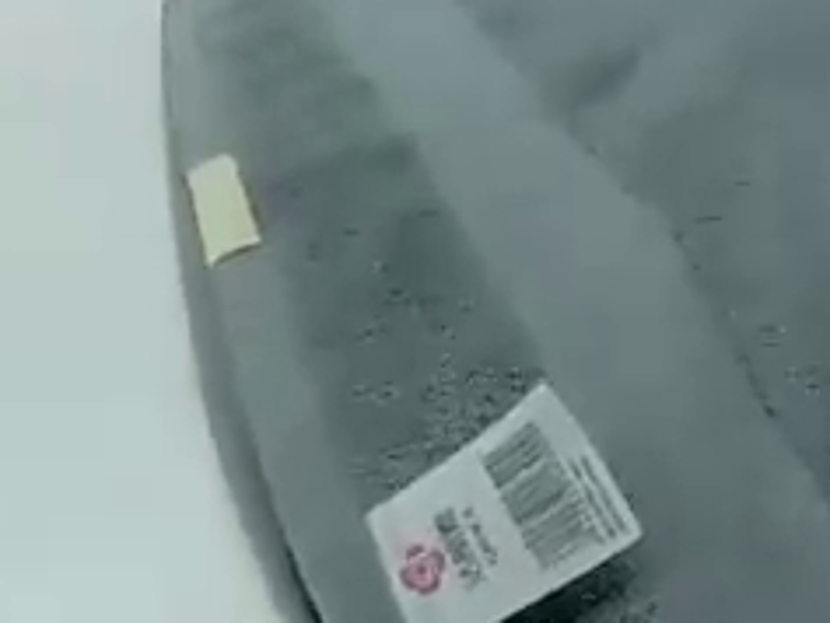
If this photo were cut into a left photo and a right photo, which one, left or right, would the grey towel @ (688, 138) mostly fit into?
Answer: Right.
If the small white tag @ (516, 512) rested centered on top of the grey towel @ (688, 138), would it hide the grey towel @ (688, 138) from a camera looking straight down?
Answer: No.
